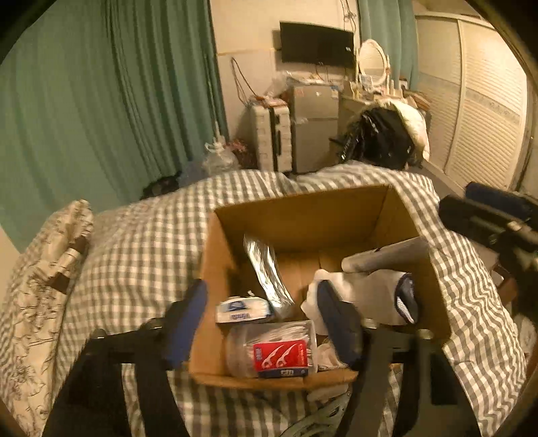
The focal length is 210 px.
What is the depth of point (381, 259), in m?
0.18
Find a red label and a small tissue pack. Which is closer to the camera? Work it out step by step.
Red label: at (279, 353), depth ≈ 16.7 cm
Small tissue pack: at (242, 309), depth ≈ 19.1 cm
Depths: 16.7 < 19.1
Answer: red label
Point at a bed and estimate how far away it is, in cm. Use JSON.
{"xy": [141, 242], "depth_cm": 28.0}
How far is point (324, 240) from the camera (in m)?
0.28
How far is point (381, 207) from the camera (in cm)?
23.3
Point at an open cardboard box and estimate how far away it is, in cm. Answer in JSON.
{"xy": [303, 215], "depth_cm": 24.5}
